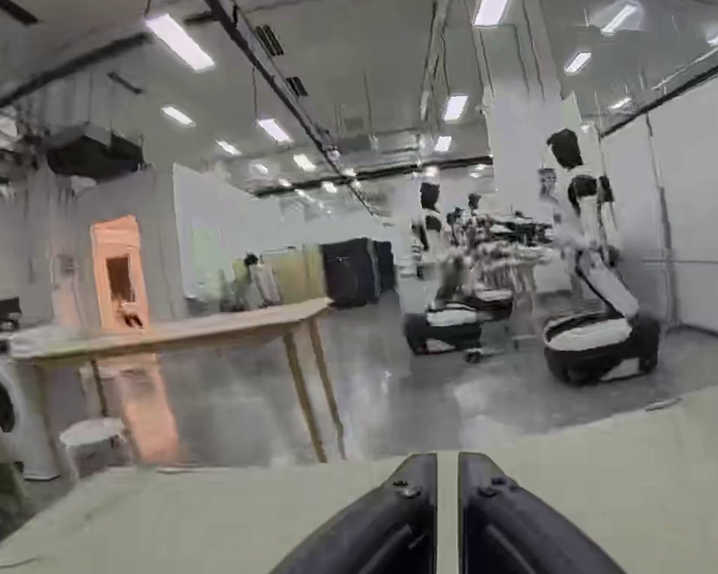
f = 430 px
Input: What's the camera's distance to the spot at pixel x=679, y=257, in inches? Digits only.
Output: 101.8
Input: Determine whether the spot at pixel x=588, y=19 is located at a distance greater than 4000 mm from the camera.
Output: Yep
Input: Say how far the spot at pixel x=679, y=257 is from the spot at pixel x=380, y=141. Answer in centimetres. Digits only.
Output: 641.2
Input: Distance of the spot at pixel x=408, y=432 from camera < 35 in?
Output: Nope
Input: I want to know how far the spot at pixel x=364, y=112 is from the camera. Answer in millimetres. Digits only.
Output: 8682
